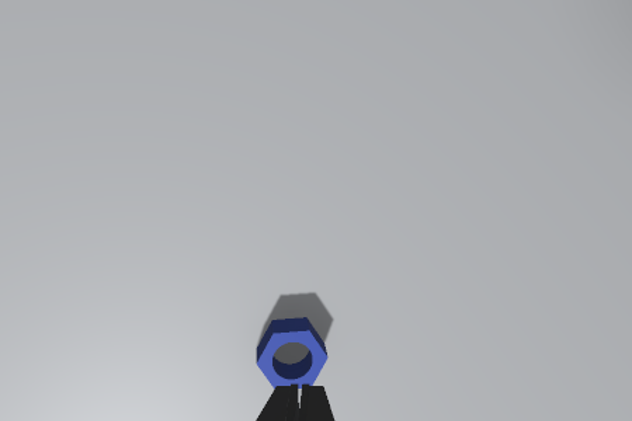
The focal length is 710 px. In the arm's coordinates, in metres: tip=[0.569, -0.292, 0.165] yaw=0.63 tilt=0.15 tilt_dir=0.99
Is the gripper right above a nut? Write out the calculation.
Nut: at (297, 369)
Going straight down, the gripper lands at: (275, 227)
Offset right in the image ≈ 0.008 m
Offset up in the image ≈ -0.062 m
Image right, in the arm's axes = (cos(yaw), sin(yaw)) = (cos(0.63), sin(0.63)) = (0.808, 0.589)
Image up, in the arm's axes = (-sin(yaw), cos(yaw)) = (-0.589, 0.808)
Move = offset right × image right + offset up × image up = 0.008 × (0.808, 0.589) + (-0.062) × (-0.589, 0.808) = (0.043, -0.045) m
Target = tip + move = (0.569, -0.292) + (0.043, -0.045) = (0.612, -0.337) m
Distance to move = √(0.043² + (-0.045)²) = 0.062 m
Lined up (within 0.02 m)? 0.062 ≥ 0.02, so no
